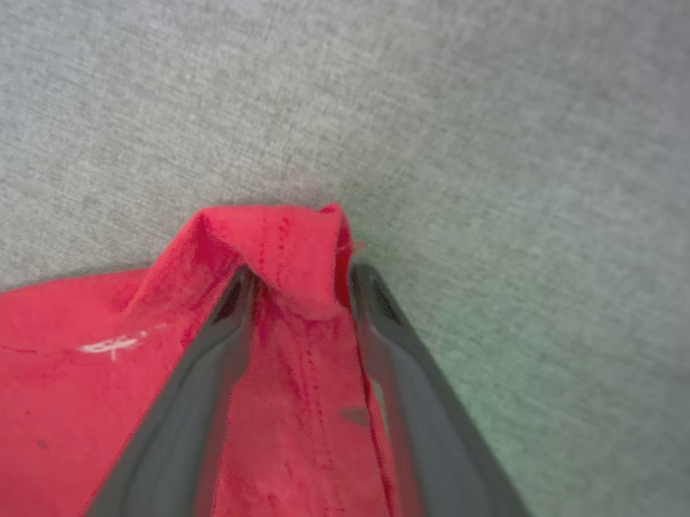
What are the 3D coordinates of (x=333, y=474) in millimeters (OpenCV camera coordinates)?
(-4, 67, 109)

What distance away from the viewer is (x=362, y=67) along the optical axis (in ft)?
0.268

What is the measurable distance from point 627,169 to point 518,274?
0.033 meters

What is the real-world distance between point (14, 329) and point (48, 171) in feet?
0.178

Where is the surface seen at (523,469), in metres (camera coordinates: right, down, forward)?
(0.049, 0.058, 0.102)

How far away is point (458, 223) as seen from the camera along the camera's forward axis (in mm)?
88

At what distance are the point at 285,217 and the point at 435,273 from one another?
0.131 ft

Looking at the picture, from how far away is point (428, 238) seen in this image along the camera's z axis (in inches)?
3.50

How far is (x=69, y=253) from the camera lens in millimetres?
93

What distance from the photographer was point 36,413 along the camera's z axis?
10.9 cm

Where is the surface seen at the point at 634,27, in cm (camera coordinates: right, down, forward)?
(6.3, -5.1, 8.0)

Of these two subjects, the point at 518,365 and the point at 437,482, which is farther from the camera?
the point at 518,365

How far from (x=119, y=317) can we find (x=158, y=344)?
0.56 inches

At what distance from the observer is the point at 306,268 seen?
8.6cm

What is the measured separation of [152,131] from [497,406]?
11.6cm

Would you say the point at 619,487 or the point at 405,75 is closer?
the point at 405,75

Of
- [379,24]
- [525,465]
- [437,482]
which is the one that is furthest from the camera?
[525,465]

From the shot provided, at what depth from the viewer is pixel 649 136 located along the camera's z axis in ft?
0.276

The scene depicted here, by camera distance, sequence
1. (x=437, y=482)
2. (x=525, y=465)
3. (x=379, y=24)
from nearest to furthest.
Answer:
(x=437, y=482) → (x=379, y=24) → (x=525, y=465)

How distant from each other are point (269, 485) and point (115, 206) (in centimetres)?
10.0

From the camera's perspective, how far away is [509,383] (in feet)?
0.317

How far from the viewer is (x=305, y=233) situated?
0.281 feet

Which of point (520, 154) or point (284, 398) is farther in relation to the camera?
point (284, 398)
